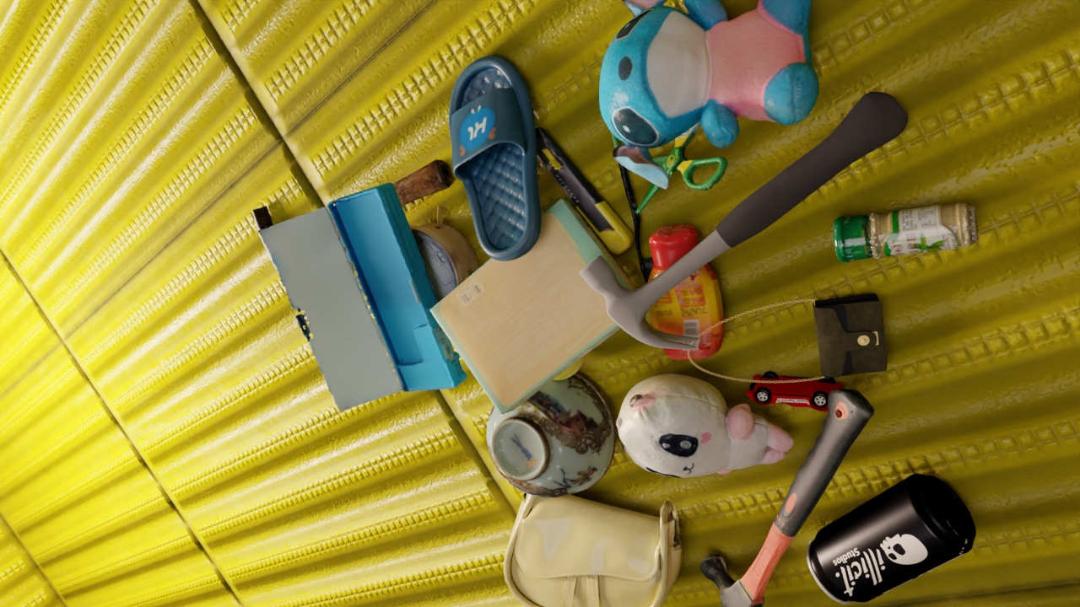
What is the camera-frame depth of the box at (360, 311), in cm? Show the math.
Edges: (327, 204), (396, 393)
Real size across the view: about 23.5 cm
Size in pixels = sqrt((396 - 327)^2 + (393 - 204)^2) = 201 px
Focal length: about 770 px
Distance = focal length * real size / size in pixels = 770 * 23.5 / 201 = 90.0 cm
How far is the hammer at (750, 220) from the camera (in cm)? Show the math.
Edges: (606, 307), (907, 123)
Real size across the view: about 31.9 cm
Size in pixels = sqrt((907 - 606)^2 + (307 - 123)^2) = 353 px
Distance = focal length * real size / size in pixels = 770 * 31.9 / 353 = 69.6 cm
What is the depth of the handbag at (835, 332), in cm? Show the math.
Edges: (676, 353), (885, 329)
Real size across the view: about 20.0 cm
Size in pixels = sqrt((885 - 676)^2 + (353 - 329)^2) = 210 px
Distance = focal length * real size / size in pixels = 770 * 20.0 / 210 = 73.3 cm
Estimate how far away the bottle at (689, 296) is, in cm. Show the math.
Edges: (683, 224), (683, 359)
Real size across the view: about 13.7 cm
Size in pixels = 359 - 224 = 135 px
Distance = focal length * real size / size in pixels = 770 * 13.7 / 135 = 78.1 cm
